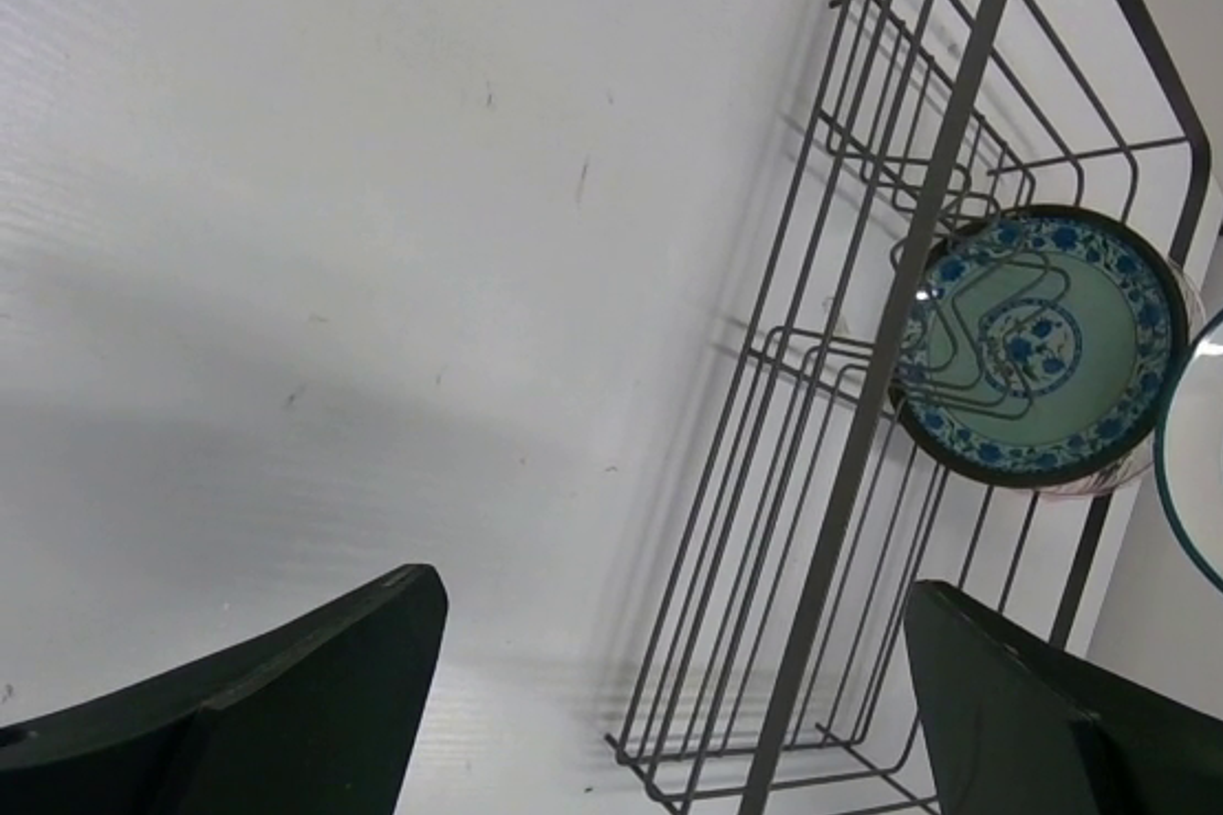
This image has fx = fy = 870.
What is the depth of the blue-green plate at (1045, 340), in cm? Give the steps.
True size ~ 14.9 cm
Opposite edges: (990, 484), (1092, 211)
Size in the image = sqrt((1092 - 990)**2 + (484 - 211)**2) = 291 px
Depth = focal length * true size / size in the image = 870 * 14.9 / 291 = 44.5 cm
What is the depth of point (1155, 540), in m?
0.910
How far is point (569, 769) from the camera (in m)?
0.394
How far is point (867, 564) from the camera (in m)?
0.530
